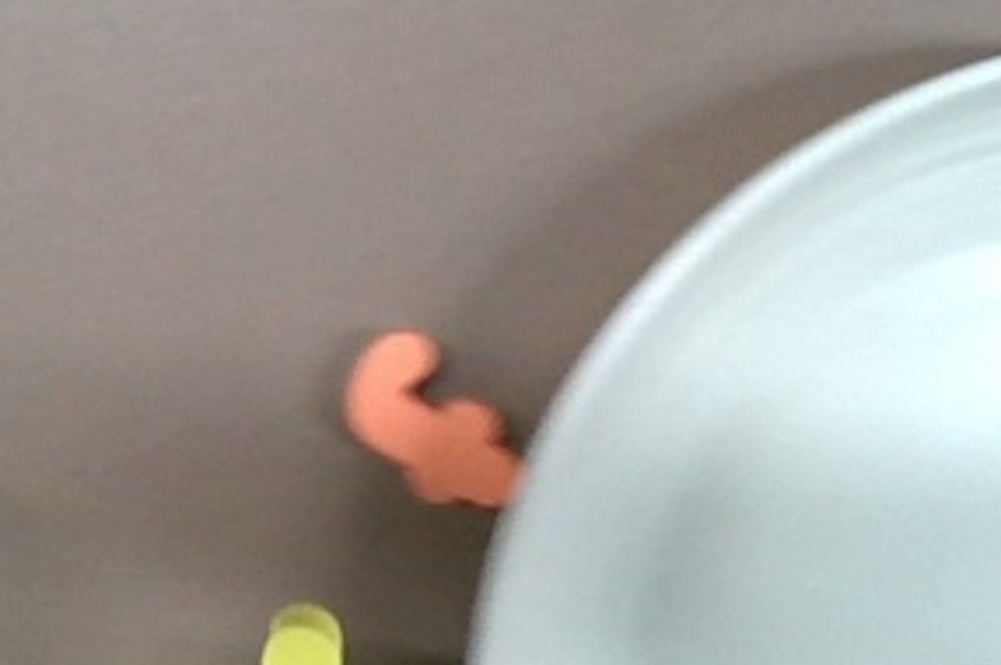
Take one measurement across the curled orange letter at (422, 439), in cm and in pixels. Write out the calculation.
Real span ~ 1.6 cm
Edges: (394, 468), (466, 396)
Apparent span = sqrt((466 - 394)**2 + (468 - 396)**2) = 102 px
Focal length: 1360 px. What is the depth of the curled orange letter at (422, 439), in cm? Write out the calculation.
Depth = focal length * real span / apparent span = 1360 * 1.6 / 102 = 21.3 cm
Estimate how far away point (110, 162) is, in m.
0.210
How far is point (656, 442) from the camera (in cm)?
20.6
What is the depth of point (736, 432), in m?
0.211
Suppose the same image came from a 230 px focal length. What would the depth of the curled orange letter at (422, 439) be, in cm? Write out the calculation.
Depth = focal length * real span / apparent span = 230 * 1.6 / 102 = 3.6 cm
